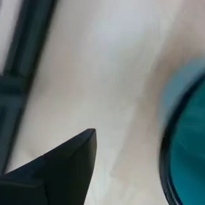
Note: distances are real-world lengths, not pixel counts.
Input: Straight-line distance, the point at (x=74, y=17) to the point at (x=75, y=36)?
Output: 1.5 cm.
Input: From the camera, how far is the point at (x=187, y=128)?
Output: 18.1 cm.
Input: depth from camera for the point at (x=74, y=17)
Output: 18.7 cm.
Input: Please estimate how far the point at (x=155, y=31) lies from the point at (x=49, y=59).
Output: 9.6 cm.
Input: Could you check if the point at (x=86, y=69) is closer to the camera than 9 cm? Write 1 for yes and 0 for no.
Output: 0
